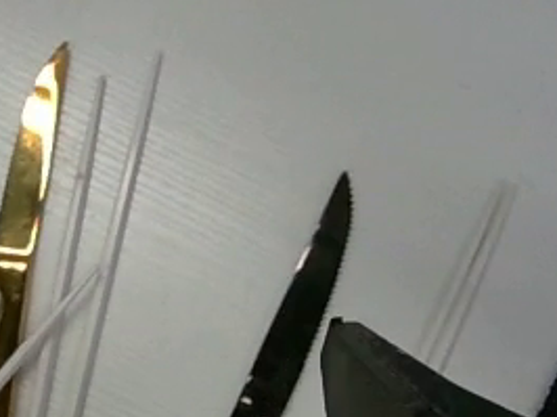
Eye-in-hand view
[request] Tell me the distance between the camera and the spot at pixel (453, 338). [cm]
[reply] 36.3
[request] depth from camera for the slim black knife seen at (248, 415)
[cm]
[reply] 34.4
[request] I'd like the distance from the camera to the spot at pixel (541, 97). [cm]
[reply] 39.6
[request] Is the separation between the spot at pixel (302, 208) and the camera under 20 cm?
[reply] No
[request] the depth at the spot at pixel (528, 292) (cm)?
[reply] 37.1
